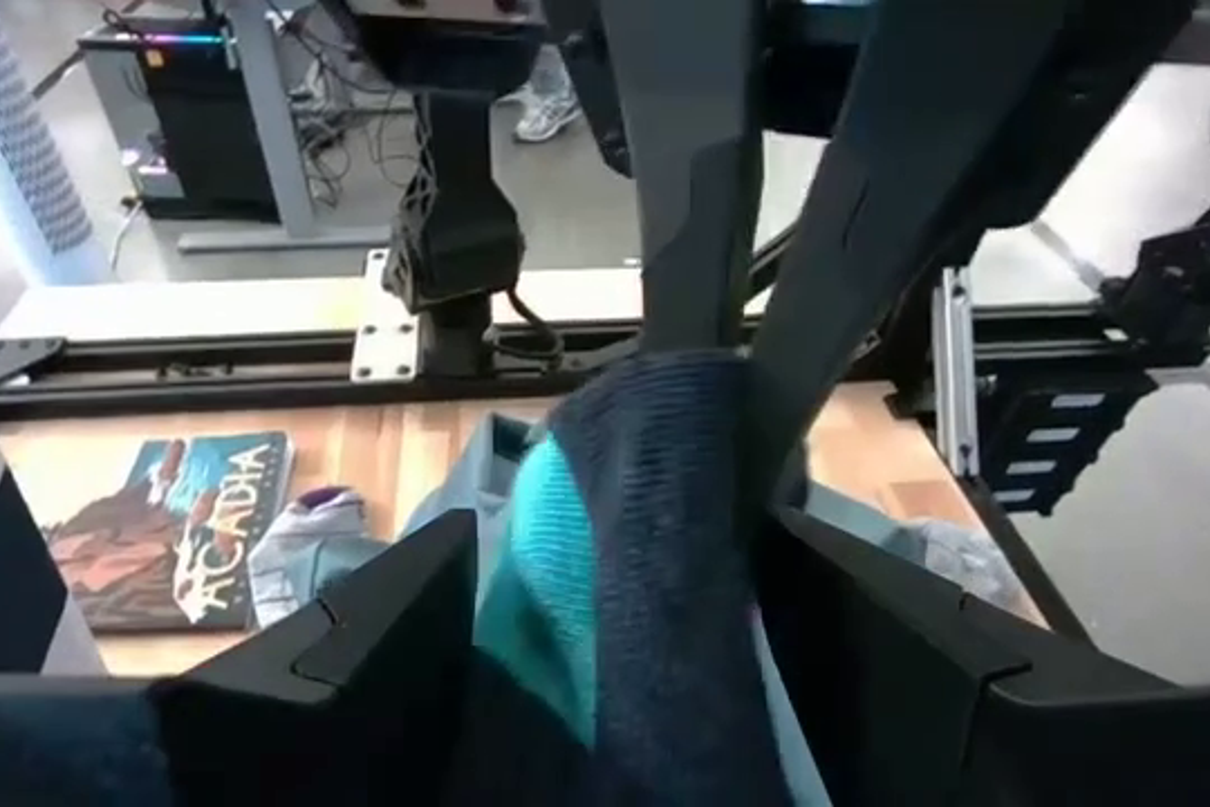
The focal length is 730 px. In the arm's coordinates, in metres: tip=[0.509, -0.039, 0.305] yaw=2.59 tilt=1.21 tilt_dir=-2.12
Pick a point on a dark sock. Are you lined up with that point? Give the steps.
Dark sock: pixel (659, 539)
Where the gripper would land if lowered straight down: (618, 535)
Offset right in the image ≈ 0.002 m
Offset up in the image ≈ -0.017 m
Image right, in the arm's axes = (cos(yaw), sin(yaw)) = (cos(2.59), sin(2.59)) = (-0.852, 0.524)
Image up, in the arm's axes = (-sin(yaw), cos(yaw)) = (-0.524, -0.852)
Move = offset right × image right + offset up × image up = 0.002 × (-0.852, 0.524) + (-0.017) × (-0.524, -0.852) = (0.007, 0.016) m
Target = tip + move = (0.509, -0.039) + (0.007, 0.016) = (0.516, -0.023) m
Distance to move = √(0.007² + 0.016²) = 0.017 m
Lined up (within 0.02 m)? 0.017 < 0.02, so yes
